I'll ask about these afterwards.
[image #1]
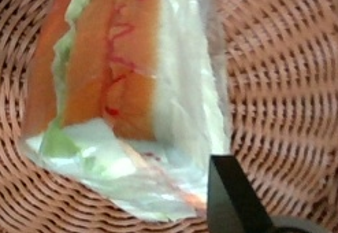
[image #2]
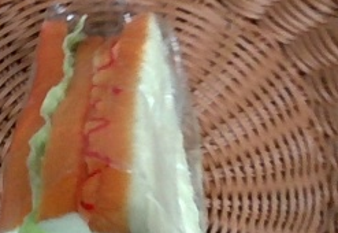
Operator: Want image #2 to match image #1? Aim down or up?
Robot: Down
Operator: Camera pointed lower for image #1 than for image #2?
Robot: Yes
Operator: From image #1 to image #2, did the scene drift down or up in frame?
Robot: Down
